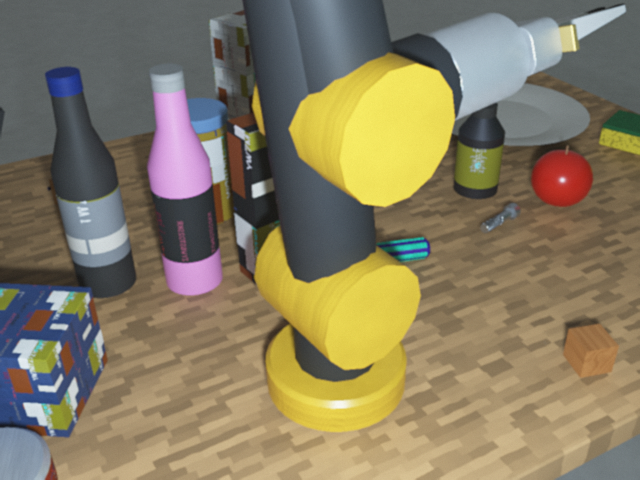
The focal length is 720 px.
- closer one? the bottle at 479,154 / the spot at pixel 342,3
1: the bottle at 479,154
2: the spot at pixel 342,3
- 2
- Depth reading at the spot at pixel 345,257?
1: 1.111 m
2: 0.521 m
- 2
- what depth is the bolt at 501,217 at
1: 1.467 m
2: 2.559 m
3: 0.841 m
4: 0.482 m
- 3
- What's the distance to the spot at pixel 399,379 from the camera position?
1: 0.596 m
2: 0.285 m
3: 1.246 m
- 1
- For this image, determine the depth of the spot at pixel 201,209.
1: 1.101 m
2: 1.729 m
3: 0.701 m
- 3
- Tell me the distance from the camera to the spot at pixel 108,41.
1: 7.532 m
2: 3.790 m
- 2
